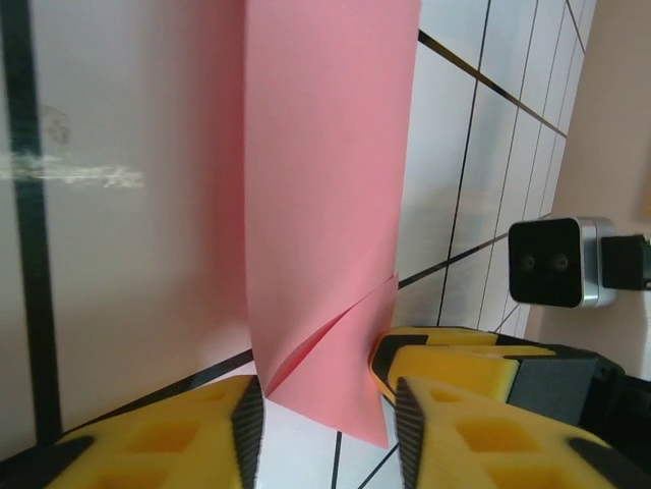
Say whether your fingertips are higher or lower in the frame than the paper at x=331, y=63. Lower
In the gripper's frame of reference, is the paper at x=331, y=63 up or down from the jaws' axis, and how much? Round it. 3 in up
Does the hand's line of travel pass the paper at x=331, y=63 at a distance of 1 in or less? Nope
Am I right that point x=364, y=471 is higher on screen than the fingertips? Nope
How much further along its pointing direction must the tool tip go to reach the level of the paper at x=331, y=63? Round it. 2 in
